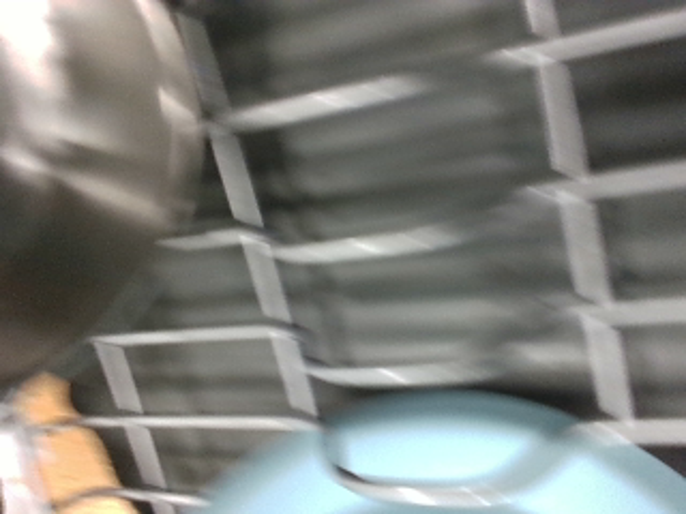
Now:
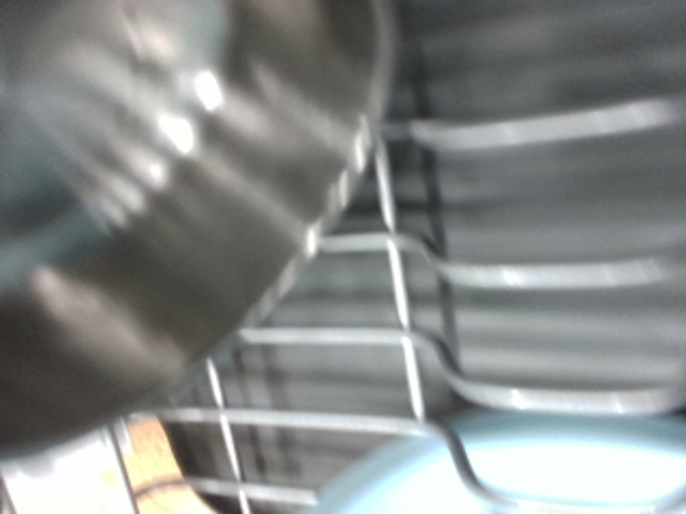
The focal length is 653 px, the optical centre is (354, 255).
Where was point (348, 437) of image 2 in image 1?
[256, 438]
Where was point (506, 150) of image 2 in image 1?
[349, 146]
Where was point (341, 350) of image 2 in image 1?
[239, 352]
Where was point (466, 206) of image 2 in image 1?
[323, 202]
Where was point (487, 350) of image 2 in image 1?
[361, 338]
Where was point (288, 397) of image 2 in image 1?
[199, 403]
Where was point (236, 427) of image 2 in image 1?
[158, 437]
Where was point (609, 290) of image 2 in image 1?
[455, 270]
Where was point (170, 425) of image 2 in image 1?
[98, 440]
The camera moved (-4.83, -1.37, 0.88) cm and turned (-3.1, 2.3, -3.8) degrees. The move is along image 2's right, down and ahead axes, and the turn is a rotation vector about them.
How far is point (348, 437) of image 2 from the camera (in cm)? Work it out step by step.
Same point in image 1: (256, 438)
Lens distortion: small
With the camera's turn undone = (256, 438) rotated by (3.1, -2.3, 3.8) degrees = (220, 394)
Disparity in x = 220 − 348 = -128 px
Pixels from centre = 220 − 354 = -134 px
Depth = (focal length × move right − pixels from centre × move ahead) / disparity = (653 × (-4.83) − (-134) × 0.88) / (-128) = (-3153.99 − (-117.92)) / (-128) = -3036.07 / (-128) = 23.7 cm
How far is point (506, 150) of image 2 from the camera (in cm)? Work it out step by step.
Same point in image 1: (349, 146)
Lens distortion: small
With the camera's turn undone = (349, 146) rotated by (3.1, -2.3, 3.8) degrees = (331, 108)
Disparity in x = 331 − 506 = -175 px
Pixels from centre = 331 − 354 = -23 px
Depth = (focal length × move right − pixels from centre × move ahead) / disparity = (653 × (-4.83) − (-23) × 0.88) / (-175) = (-3153.99 − (-20.24)) / (-175) = -3133.75 / (-175) = 17.9 cm
